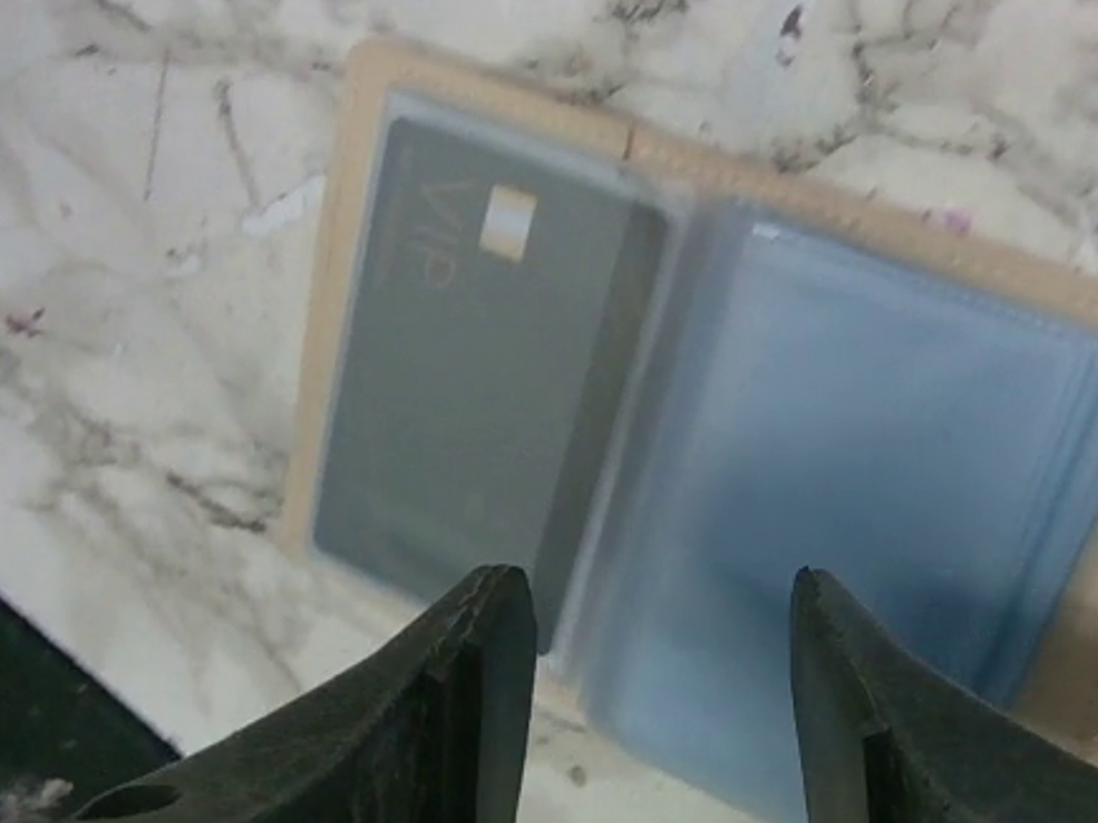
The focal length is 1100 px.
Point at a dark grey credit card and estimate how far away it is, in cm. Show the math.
Location: (507, 273)
Edges: (414, 591), (535, 157)
Apparent span = √((535 - 414)² + (591 - 157)²) = 451 px
Real span ≈ 8.5 cm
Depth = focal length · real span / apparent span = 1100 · 8.5 / 451 = 20.7 cm
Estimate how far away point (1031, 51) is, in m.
0.151
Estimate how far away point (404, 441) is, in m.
0.207
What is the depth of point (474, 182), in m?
0.192
